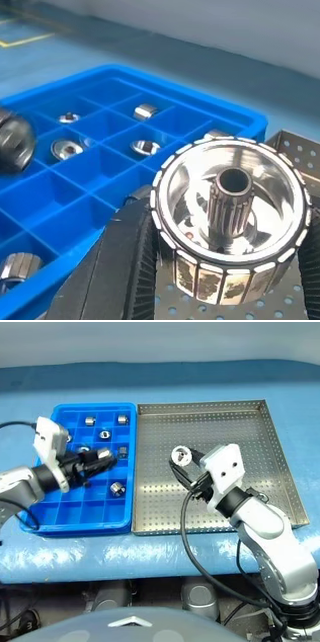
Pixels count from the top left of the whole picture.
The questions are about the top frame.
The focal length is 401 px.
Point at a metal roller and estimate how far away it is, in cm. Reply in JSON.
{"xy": [232, 218], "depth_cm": 8.3}
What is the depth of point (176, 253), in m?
0.080
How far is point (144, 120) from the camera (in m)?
0.417
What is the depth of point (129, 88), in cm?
49.0
